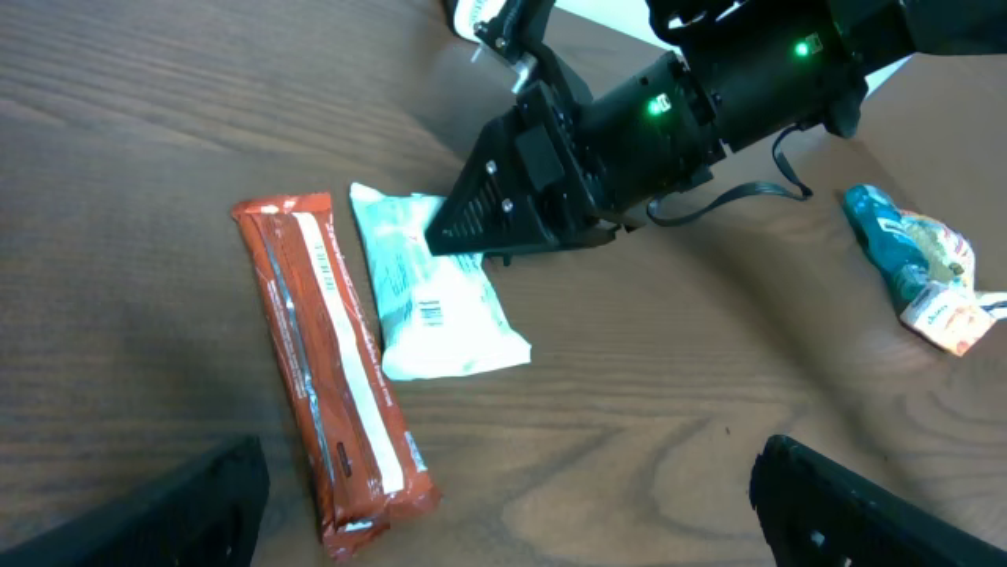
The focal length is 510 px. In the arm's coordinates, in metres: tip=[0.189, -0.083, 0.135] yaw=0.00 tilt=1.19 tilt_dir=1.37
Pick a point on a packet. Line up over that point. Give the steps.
Packet: pixel (375, 489)
Going straight down, the gripper lands: below the picture
Offset right in the picture ≈ 0.006 m
Offset up in the picture ≈ 0.033 m
Picture right, in the arm's axes = (cos(yaw), sin(yaw)) = (cos(0.00), sin(0.00)) = (1.000, 0.000)
Picture up, in the arm's axes = (-sin(yaw), cos(yaw)) = (0.000, 1.000)
Move = offset right × picture right + offset up × picture up = 0.006 × (1.000, 0.000) + 0.033 × (0.000, 1.000) = (0.006, 0.033) m
Target = tip + move = (0.189, -0.083) + (0.006, 0.033) = (0.195, -0.050) m
Length of the move = √(0.006² + 0.033²) = 0.034 m
Lined up already (within 0.02 m)? 0.034 ≥ 0.02, so no
